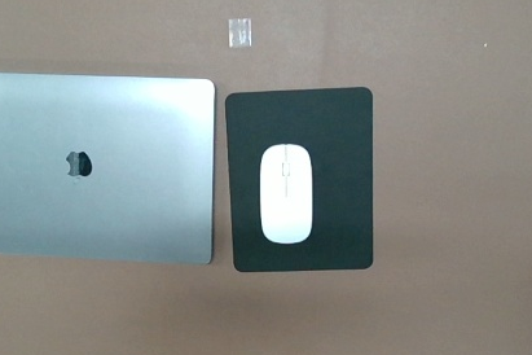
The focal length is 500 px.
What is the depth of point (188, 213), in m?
0.58
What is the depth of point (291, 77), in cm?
55.2
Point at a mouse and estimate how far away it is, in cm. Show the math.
Pixel: (286, 206)
Edges: (286, 144), (286, 244)
Size in pixels = 244 - 144 = 100 px
Actual size: about 11.5 cm
Depth = focal length * actual size / size in pixels = 500 * 11.5 / 100 = 57.5 cm
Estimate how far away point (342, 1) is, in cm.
53.5
